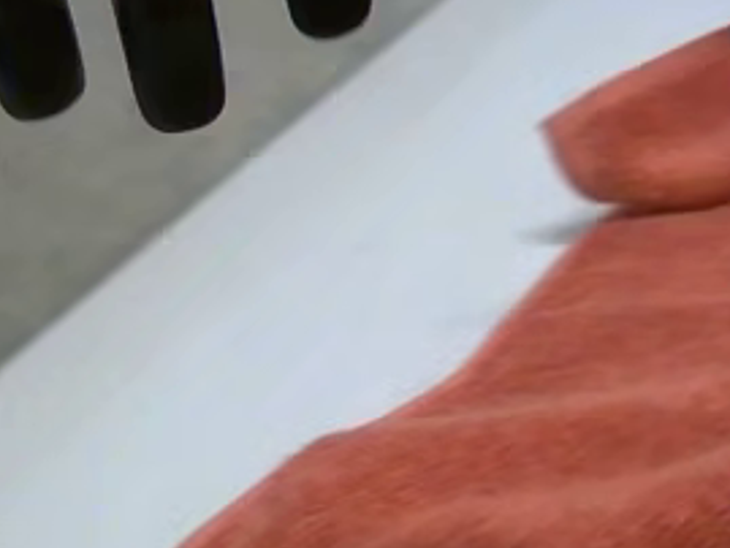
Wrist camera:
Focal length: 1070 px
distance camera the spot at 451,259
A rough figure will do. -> ~18 inches.
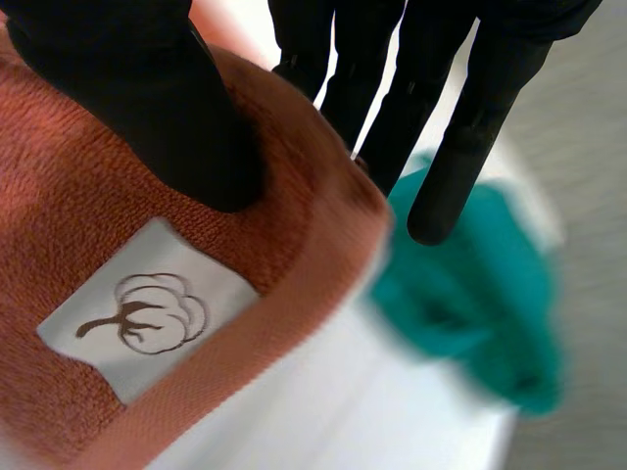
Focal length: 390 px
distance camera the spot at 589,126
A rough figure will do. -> ~20 inches.
